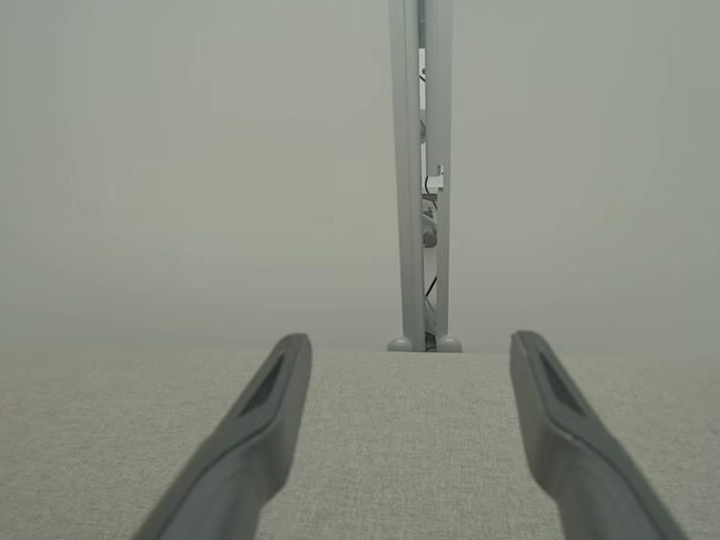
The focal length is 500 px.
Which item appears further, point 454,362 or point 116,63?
point 116,63

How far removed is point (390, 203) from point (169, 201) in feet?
1.01

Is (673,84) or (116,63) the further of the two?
(116,63)

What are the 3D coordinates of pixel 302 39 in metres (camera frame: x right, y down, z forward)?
(-0.069, -0.284, 0.639)

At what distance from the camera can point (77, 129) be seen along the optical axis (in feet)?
2.32

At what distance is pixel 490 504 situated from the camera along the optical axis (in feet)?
0.86

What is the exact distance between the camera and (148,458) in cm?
31.8

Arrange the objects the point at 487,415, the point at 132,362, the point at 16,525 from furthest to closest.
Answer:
the point at 132,362, the point at 487,415, the point at 16,525

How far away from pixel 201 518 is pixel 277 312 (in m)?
0.69

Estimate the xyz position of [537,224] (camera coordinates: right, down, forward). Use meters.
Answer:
(0.240, -0.062, 0.654)

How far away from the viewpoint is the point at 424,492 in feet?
0.89

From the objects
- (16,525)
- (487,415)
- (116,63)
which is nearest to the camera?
(16,525)

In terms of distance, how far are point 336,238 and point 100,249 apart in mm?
348

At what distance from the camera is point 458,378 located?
0.41 meters

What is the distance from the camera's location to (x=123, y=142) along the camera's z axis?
0.70 meters

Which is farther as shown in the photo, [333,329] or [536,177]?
[333,329]

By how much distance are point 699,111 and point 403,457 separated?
563mm

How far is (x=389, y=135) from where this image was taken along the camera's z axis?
656mm

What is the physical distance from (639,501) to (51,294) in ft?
2.90

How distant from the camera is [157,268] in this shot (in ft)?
2.47

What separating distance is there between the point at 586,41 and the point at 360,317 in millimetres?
462

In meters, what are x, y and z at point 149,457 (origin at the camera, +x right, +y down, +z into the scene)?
(-0.134, 0.120, 0.320)

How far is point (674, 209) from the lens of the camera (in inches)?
24.10
